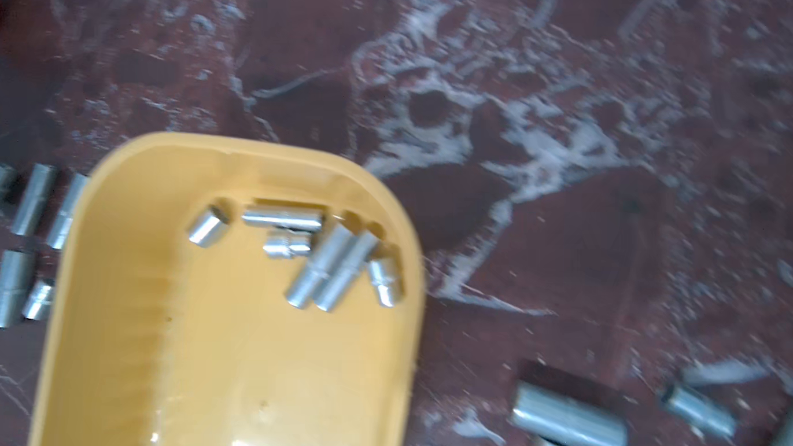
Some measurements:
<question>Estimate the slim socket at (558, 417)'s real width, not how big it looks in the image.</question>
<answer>1.9 cm</answer>
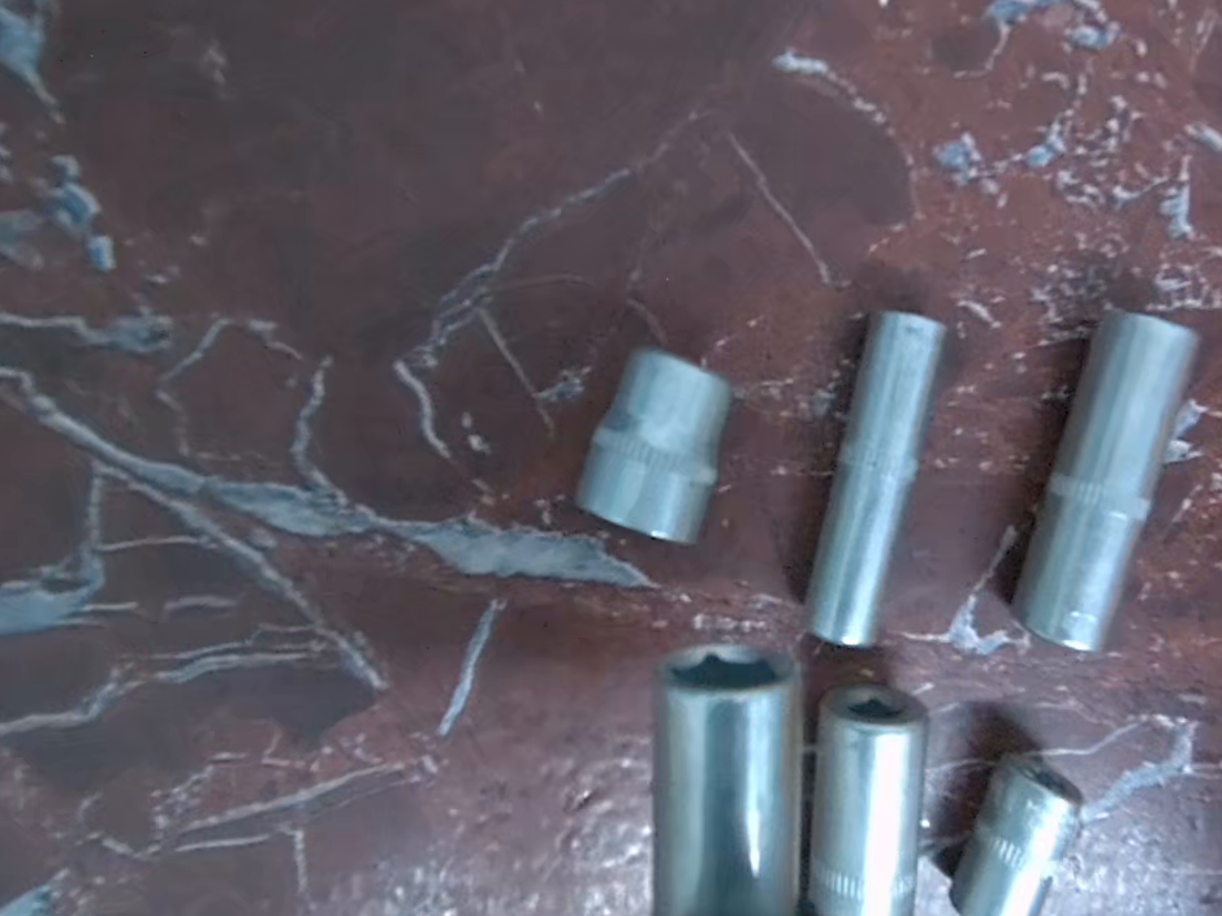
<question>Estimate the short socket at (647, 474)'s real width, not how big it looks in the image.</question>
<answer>1.7 cm</answer>
